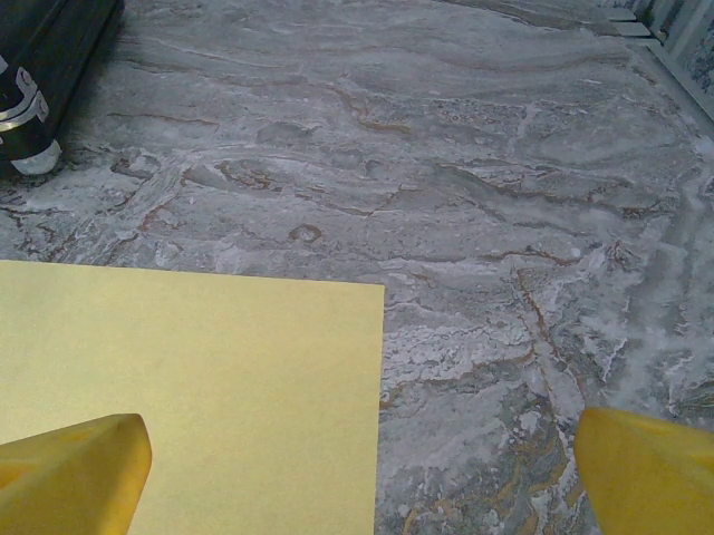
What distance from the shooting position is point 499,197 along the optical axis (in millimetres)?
220

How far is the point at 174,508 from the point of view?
0.438ft

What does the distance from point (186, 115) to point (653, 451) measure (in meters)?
0.27

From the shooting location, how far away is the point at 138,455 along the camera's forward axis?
0.299ft

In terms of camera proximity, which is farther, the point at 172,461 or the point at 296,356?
the point at 296,356

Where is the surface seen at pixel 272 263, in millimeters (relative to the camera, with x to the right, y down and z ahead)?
(-38, -2, 192)

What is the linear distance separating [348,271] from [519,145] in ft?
0.43

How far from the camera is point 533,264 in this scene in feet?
0.64

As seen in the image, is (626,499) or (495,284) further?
(495,284)

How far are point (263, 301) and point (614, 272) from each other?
154mm

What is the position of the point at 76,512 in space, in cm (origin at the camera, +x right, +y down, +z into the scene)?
(-4.7, 4.1, 7.2)

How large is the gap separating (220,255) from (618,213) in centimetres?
19.3

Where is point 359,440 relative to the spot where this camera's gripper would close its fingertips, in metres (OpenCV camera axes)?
(-0.001, 0.023, 0.053)

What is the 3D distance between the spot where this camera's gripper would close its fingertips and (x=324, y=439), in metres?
0.06

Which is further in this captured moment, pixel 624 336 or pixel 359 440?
pixel 624 336

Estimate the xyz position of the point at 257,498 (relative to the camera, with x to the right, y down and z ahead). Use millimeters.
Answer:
(-32, 72, 136)

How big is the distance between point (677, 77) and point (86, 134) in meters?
0.41

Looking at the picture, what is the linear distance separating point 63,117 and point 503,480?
27.1cm

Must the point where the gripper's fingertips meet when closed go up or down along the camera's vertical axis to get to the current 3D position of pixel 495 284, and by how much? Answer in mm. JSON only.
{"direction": "up", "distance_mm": 28}

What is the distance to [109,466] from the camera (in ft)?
0.27

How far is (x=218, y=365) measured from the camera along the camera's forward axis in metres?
0.16

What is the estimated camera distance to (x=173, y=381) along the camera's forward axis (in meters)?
0.16

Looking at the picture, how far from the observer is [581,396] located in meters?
0.16

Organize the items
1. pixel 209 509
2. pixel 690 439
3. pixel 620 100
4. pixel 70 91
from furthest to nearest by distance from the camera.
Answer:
1. pixel 620 100
2. pixel 70 91
3. pixel 209 509
4. pixel 690 439

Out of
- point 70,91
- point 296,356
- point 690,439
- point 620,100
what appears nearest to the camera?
point 690,439

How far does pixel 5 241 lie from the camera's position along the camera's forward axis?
19.6 cm

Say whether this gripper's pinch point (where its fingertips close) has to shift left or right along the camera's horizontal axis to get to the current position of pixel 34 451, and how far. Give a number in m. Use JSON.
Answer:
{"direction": "left", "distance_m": 0.057}
